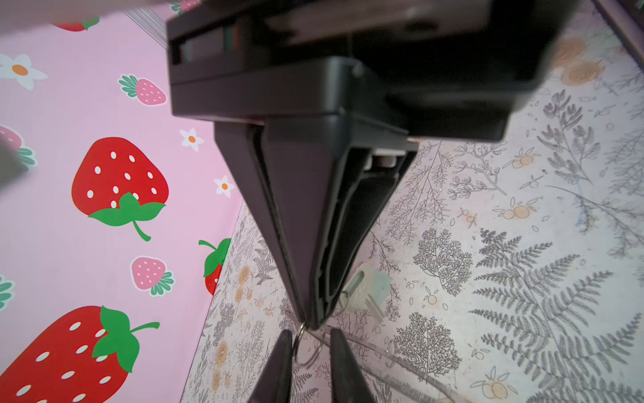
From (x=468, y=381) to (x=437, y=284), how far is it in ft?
0.270

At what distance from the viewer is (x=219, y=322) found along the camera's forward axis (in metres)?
0.501

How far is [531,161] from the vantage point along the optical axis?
0.240 metres

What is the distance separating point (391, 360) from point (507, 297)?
13.0 cm

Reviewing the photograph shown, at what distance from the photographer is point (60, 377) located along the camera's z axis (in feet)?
1.280

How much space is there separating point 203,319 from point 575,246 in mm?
673

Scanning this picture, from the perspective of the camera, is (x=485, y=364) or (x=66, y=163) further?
(x=66, y=163)

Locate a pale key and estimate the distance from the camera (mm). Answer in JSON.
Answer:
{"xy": [366, 289], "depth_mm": 305}

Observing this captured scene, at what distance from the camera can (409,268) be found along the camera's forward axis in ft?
0.916

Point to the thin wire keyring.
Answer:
[306, 350]

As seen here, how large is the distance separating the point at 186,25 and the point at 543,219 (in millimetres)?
303

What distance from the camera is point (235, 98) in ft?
0.182

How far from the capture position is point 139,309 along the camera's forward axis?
1.598 ft

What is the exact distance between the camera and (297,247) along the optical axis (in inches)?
2.66

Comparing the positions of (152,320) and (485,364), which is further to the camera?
(152,320)

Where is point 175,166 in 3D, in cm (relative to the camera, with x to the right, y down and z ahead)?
(-36.1, -11.2, 59.4)

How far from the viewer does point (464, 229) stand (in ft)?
0.836

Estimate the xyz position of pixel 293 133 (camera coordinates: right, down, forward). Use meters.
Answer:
(-0.004, -0.015, 0.048)

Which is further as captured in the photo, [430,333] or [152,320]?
[152,320]
